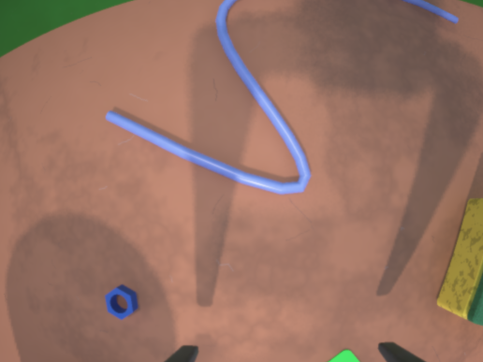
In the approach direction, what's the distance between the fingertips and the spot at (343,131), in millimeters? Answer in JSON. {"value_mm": 21}
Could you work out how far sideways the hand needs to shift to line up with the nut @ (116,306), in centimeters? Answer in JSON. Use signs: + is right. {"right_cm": -7.6}
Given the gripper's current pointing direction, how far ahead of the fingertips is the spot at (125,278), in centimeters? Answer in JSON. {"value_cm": 1.6}
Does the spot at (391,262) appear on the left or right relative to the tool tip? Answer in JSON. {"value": "right"}
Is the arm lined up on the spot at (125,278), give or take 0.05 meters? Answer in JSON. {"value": false}
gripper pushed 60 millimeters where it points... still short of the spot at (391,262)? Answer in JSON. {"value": false}
